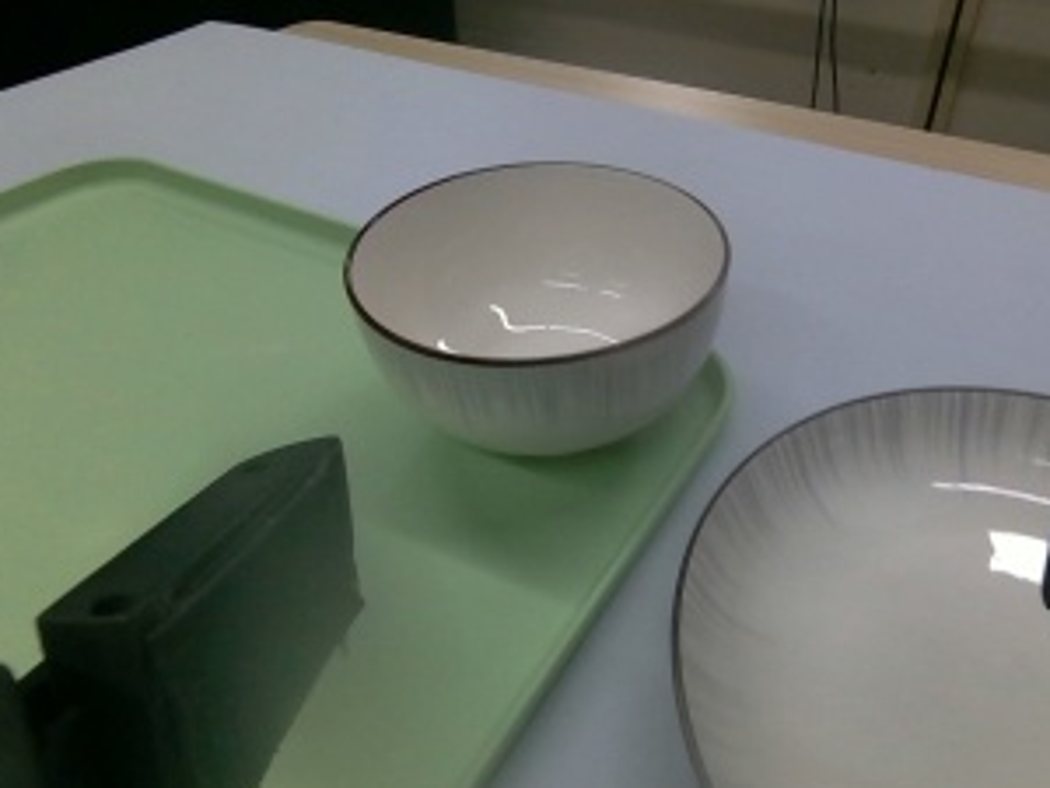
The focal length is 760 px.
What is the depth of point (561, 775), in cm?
18.0
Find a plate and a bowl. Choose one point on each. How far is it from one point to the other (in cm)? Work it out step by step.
Plate: pixel (925, 590), depth ≈ 21.3 cm
Bowl: pixel (540, 313), depth ≈ 28.9 cm
Difference in the image plane ≈ 14.6 cm
Depth difference = 28.9 - 21.3 = 7.6 cm
Straight-line distance = sqrt(difference in the image plane^2 + depth difference^2) = sqrt(14.6^2 + 7.6^2) = 16.5 cm
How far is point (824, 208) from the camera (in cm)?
38.8
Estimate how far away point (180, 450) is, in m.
0.255
